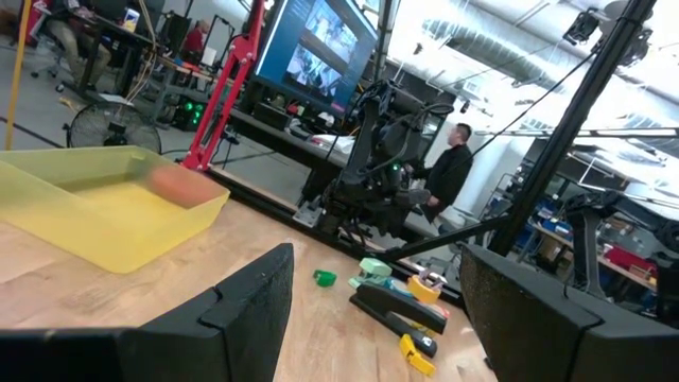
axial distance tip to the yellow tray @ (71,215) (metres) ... 0.236
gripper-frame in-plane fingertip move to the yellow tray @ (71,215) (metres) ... 0.300 left / 0.090 down
